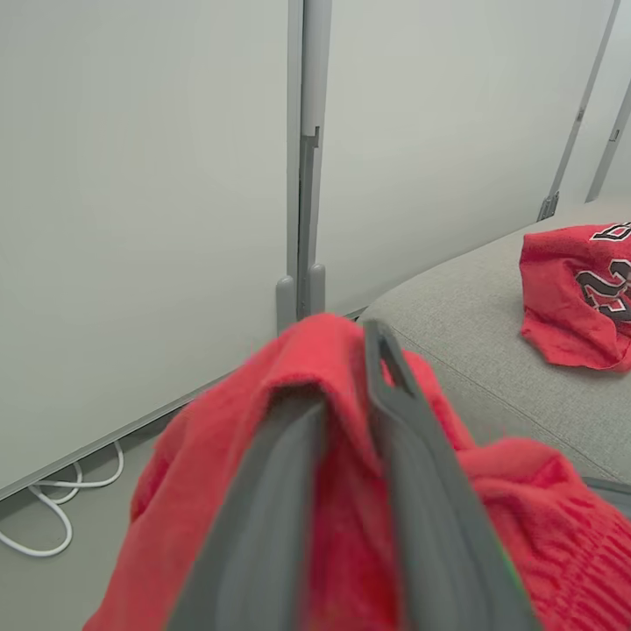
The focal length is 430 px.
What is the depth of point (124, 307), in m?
0.593
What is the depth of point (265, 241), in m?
0.729
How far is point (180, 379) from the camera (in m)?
0.724
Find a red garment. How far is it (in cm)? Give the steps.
Location: (591, 265)
Edges: (591, 225), (598, 369)
Apparent size = sqrt((598 - 591)^2 + (369 - 225)^2) = 144 px
Real size: about 15.2 cm
Depth = focal length * real size / apparent size = 430 * 15.2 / 144 = 45.4 cm
